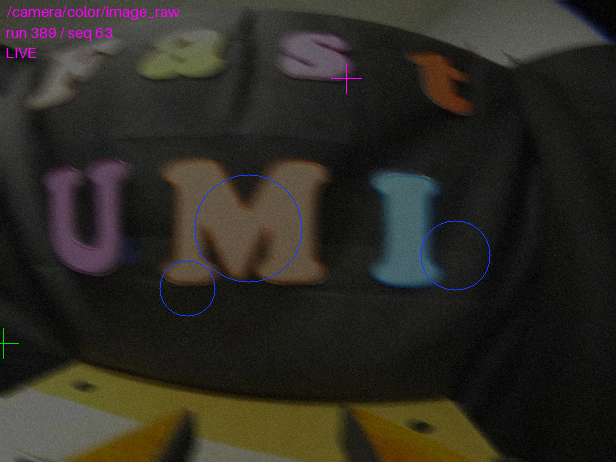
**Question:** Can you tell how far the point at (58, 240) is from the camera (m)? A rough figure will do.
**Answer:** I'd say 0.60 m.

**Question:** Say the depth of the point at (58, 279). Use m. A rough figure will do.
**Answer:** Estimated at 0.61 m.

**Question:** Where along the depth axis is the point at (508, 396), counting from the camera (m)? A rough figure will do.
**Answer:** Looks like 0.63 m.

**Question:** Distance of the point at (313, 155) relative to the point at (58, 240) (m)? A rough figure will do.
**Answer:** 0.69 m

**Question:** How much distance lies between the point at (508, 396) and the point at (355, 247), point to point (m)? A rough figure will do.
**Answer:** About 0.69 m, straight-line.

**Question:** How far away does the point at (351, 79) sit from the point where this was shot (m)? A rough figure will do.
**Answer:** 0.77 m or so.

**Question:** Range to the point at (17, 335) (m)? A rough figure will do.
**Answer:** The camera is 0.51 m from the point at (17, 335).

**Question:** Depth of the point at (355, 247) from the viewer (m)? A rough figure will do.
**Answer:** 0.69 m, roughly.

